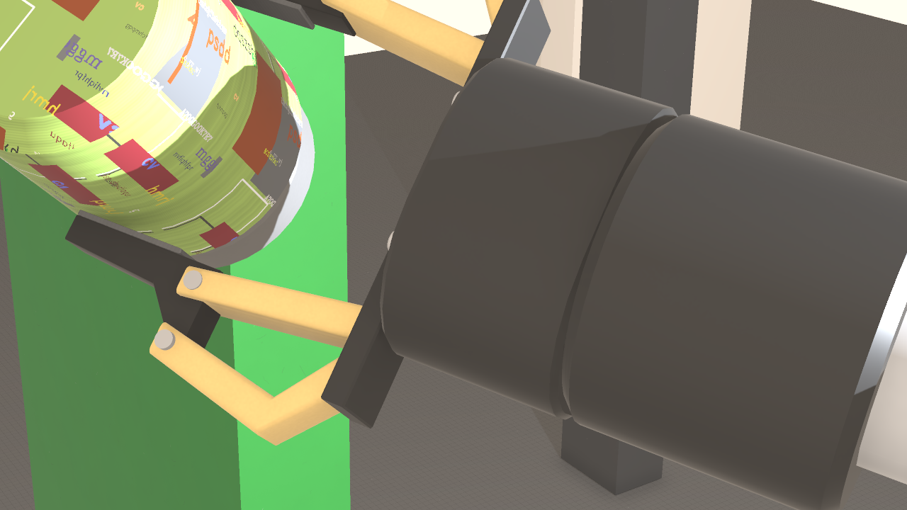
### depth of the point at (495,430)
approx. 278.9 centimetres

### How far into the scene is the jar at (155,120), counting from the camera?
approx. 32.9 centimetres

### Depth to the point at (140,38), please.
approx. 32.2 centimetres

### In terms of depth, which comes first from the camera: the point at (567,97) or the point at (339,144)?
the point at (567,97)

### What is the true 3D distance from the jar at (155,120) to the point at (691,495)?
approx. 235.0 centimetres

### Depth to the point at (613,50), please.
approx. 234.0 centimetres

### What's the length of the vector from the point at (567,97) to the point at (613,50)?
approx. 205.1 centimetres

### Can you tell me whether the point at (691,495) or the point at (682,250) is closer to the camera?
the point at (682,250)

